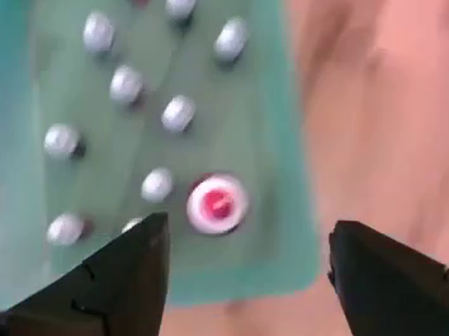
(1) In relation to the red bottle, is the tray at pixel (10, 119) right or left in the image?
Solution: left
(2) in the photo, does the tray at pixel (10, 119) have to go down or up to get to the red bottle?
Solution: down
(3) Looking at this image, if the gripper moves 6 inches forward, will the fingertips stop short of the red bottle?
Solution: no
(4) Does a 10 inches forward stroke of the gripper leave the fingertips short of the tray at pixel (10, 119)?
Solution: no
